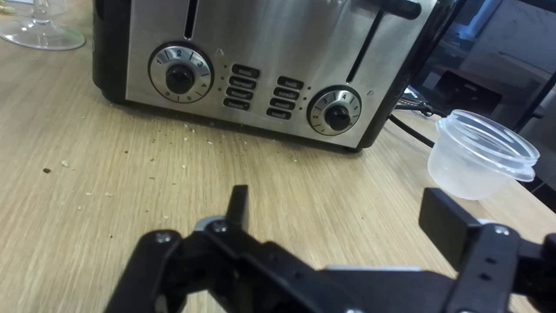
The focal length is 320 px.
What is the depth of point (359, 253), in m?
0.234
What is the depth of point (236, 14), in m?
0.239
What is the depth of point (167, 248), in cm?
10.1
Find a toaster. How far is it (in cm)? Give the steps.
Location: (296, 68)
Edge pixels: (93, 75), (412, 75)
Size in pixels = 412 - 93 = 319 px
True size ~ 27.8 cm
Depth = focal length * true size / size in pixels = 320 * 27.8 / 319 = 27.9 cm
